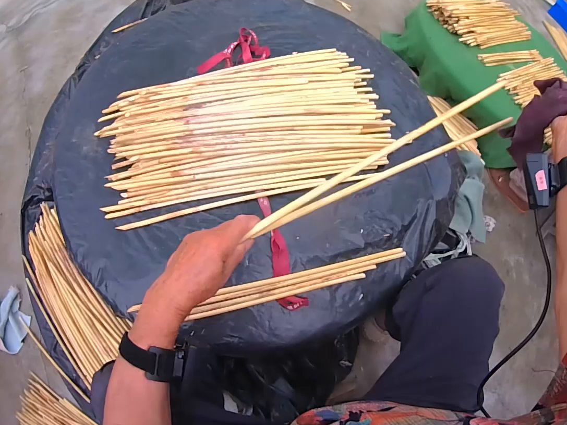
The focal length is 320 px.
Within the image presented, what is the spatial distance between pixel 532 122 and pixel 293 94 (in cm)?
45.5

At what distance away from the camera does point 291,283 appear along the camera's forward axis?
0.556 meters

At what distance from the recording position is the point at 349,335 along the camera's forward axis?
0.764 metres

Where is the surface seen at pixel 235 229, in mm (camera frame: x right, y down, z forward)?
(-51, 18, 342)

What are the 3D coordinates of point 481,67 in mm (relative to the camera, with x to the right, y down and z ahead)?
(657, -513, 867)

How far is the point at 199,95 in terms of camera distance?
612 millimetres

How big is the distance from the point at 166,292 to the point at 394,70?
2.418ft

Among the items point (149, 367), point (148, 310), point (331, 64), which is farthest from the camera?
point (331, 64)

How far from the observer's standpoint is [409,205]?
61.1cm

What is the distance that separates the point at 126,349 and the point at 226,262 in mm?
150

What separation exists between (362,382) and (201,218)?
1.852 ft

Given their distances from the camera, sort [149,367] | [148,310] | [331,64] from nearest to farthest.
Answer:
[149,367] → [148,310] → [331,64]

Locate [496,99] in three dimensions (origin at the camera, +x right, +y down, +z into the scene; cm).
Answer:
(71.5, -40.0, 87.8)

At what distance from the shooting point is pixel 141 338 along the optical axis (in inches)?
11.51

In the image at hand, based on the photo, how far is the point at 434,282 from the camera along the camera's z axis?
456 millimetres

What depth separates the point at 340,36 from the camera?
0.755 m

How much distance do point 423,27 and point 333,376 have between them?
45.56 inches

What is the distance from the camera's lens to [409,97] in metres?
0.710

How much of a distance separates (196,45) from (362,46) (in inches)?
16.78

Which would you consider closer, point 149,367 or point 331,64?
point 149,367

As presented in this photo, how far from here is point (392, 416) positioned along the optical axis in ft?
0.904

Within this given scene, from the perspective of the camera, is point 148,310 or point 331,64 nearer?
point 148,310
